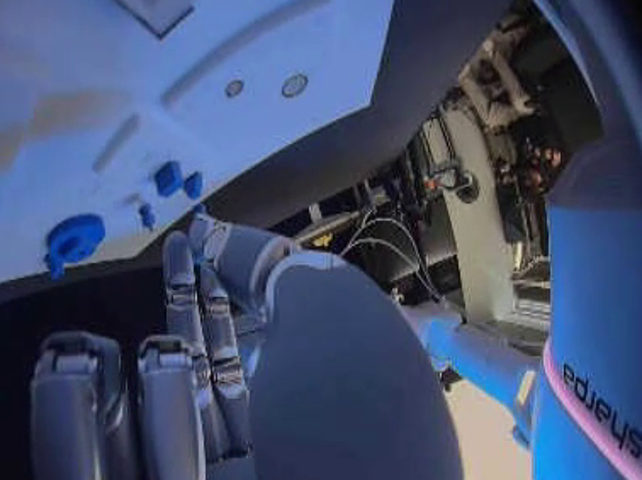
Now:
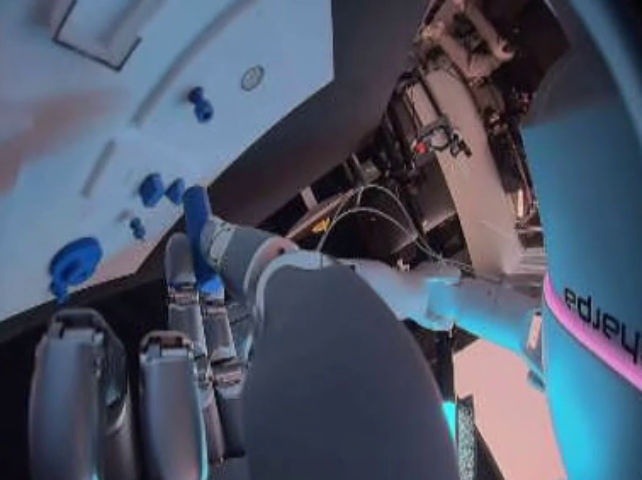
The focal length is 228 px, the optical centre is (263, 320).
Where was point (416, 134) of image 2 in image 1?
[429, 171]
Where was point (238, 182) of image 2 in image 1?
[254, 186]
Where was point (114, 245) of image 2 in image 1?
[119, 227]
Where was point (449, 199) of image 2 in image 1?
[450, 238]
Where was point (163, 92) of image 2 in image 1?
[201, 76]
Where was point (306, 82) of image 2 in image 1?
[342, 102]
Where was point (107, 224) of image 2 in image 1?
[115, 205]
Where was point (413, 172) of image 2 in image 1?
[423, 208]
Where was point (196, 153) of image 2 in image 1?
[220, 149]
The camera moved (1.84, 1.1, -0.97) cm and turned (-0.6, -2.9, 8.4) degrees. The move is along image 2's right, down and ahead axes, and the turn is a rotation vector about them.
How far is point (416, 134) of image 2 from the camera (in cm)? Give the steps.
Same point in image 1: (429, 171)
Lens distortion: too large to triangulate
Depth ≈ 98.2 cm
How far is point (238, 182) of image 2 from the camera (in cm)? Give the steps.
Same point in image 1: (254, 186)
Lens distortion: too large to triangulate
Depth ≈ 34.4 cm
